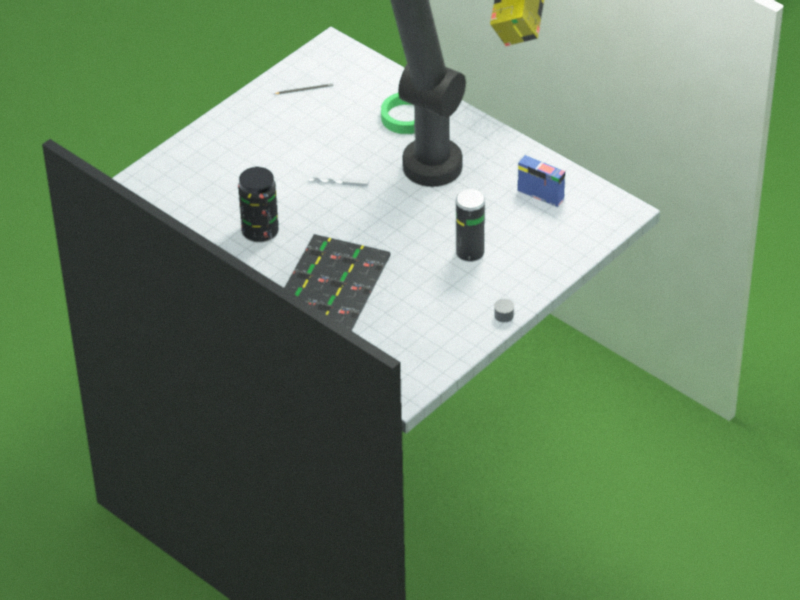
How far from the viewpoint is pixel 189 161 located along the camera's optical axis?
4656mm

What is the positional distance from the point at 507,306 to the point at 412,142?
0.457 meters

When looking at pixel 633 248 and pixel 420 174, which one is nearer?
pixel 420 174

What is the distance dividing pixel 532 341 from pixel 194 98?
1.152 m

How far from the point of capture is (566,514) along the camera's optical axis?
5.085 metres

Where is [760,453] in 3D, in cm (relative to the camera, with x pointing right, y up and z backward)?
(75.4, -32.1, -519.6)

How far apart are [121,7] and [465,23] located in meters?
1.446

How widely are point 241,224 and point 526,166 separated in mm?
529

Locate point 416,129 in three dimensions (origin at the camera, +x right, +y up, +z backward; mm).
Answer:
(30, 312, -4544)

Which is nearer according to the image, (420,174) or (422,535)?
(420,174)

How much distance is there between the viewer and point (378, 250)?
14.633 ft

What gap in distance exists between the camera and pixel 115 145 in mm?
5924

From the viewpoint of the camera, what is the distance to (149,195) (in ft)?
15.059

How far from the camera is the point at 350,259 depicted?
444.5 cm

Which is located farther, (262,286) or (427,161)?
(427,161)

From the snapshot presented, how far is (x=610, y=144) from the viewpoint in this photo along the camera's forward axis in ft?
16.502

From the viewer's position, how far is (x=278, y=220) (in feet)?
14.737
